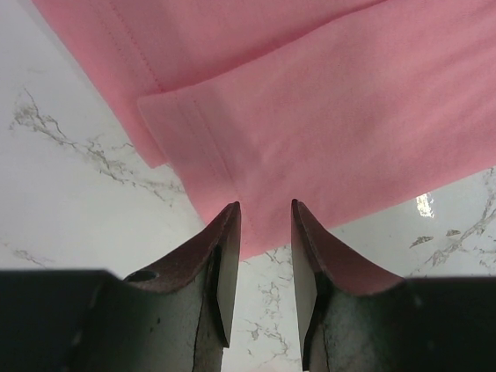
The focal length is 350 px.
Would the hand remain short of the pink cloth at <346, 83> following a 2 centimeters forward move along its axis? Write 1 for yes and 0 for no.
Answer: 1
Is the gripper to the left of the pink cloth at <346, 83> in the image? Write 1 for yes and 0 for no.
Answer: 1
